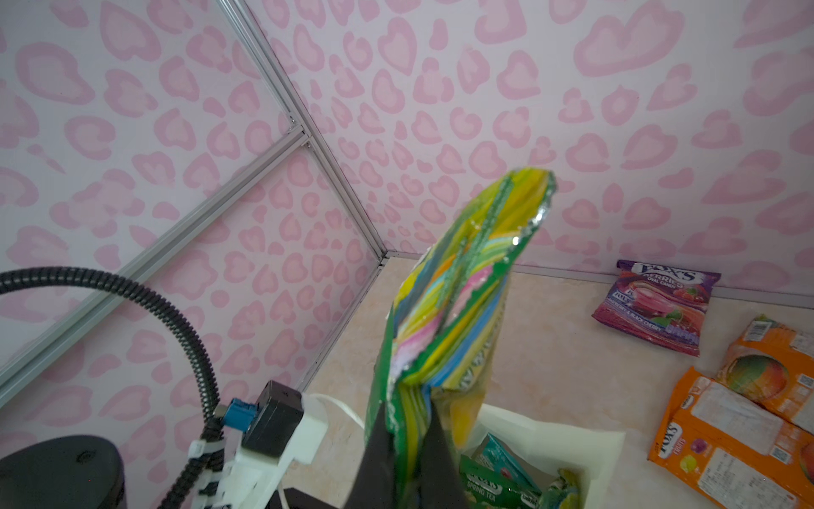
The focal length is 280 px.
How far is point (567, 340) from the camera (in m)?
0.50
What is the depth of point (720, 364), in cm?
39.6
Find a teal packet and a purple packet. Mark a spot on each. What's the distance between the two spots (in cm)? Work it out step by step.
Teal packet: at (501, 456), depth ≈ 37.1 cm
Purple packet: at (657, 304), depth ≈ 44.2 cm
Difference in the image plane ≈ 31.9 cm
Depth difference = 44.2 − 37.1 = 7.1 cm
Total distance = √(difference in the image plane² + depth difference²) = √(31.9² + 7.1²) = 32.7 cm
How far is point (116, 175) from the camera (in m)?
0.45
